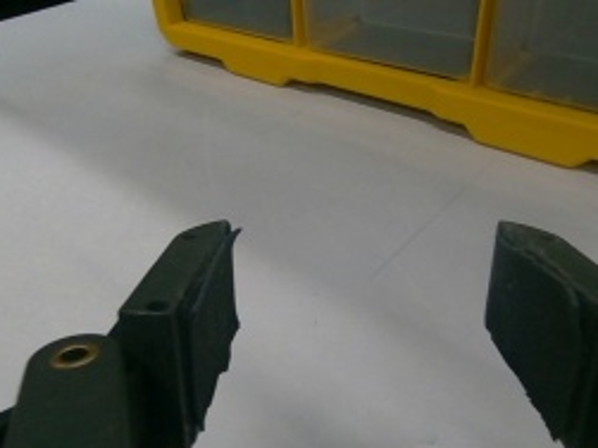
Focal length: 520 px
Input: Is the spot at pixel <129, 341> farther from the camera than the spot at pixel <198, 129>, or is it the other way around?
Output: The spot at pixel <198, 129>
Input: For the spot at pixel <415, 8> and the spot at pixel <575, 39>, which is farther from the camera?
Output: The spot at pixel <415, 8>
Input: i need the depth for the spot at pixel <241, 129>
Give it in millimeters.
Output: 304 millimeters
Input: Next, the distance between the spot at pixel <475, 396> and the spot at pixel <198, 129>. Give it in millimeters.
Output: 220 millimeters
